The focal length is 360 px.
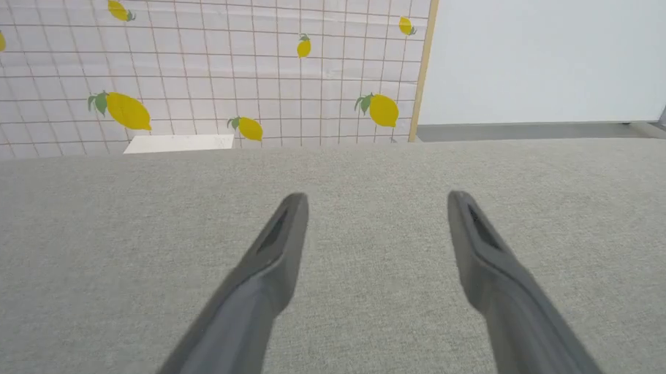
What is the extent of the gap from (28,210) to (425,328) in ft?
0.961

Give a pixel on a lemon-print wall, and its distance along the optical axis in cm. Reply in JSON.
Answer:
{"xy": [152, 38], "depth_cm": 70.1}

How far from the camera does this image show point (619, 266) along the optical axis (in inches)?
9.72

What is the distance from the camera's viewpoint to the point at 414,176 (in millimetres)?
327

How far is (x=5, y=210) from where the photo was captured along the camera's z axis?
0.908 ft

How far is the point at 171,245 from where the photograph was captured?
24.5 cm

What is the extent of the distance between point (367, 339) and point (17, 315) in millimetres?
187

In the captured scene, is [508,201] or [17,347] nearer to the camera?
[17,347]

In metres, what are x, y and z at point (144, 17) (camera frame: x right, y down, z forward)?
(-0.348, -0.314, 0.679)

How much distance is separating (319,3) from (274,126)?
28.2cm

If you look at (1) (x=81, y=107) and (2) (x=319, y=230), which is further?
(1) (x=81, y=107)

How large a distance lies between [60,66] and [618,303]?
2.980 feet

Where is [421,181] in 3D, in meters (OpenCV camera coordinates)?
(0.080, -0.005, 0.321)

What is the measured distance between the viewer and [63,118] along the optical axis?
29.92 inches

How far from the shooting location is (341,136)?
0.869 metres

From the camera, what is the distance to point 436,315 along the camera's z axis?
0.673 ft

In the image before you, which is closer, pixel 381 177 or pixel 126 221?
pixel 126 221

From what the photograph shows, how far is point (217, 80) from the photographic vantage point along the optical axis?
0.764 meters
